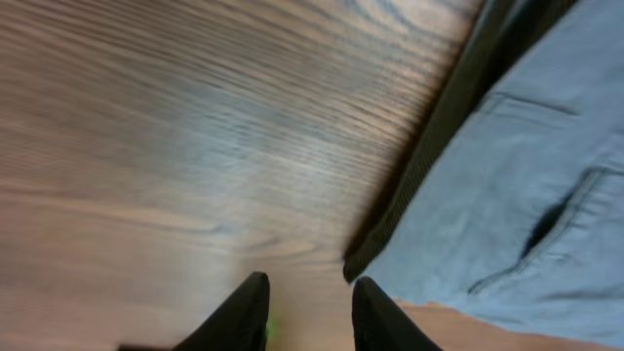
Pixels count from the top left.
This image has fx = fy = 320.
The straight-line distance between the gripper tips and the grey cloth at pixel (503, 250) is 20.3 cm.
